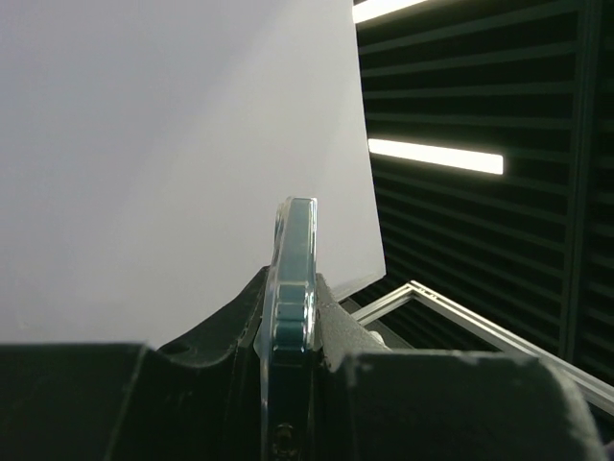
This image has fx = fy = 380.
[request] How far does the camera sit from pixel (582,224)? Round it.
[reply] 6 ft, roughly.
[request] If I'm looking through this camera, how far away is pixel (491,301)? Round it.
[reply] Pixel (491,301) sits about 8 ft away.
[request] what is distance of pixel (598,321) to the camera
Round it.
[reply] Its depth is about 7 ft.
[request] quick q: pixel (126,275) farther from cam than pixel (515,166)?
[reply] No
